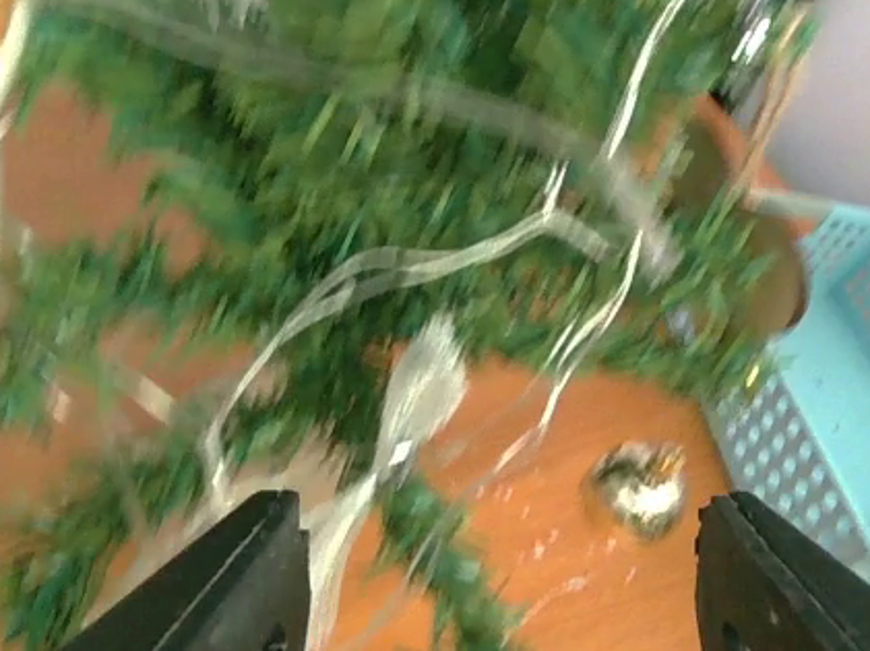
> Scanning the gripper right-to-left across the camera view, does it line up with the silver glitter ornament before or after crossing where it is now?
before
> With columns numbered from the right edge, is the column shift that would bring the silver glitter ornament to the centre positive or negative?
positive
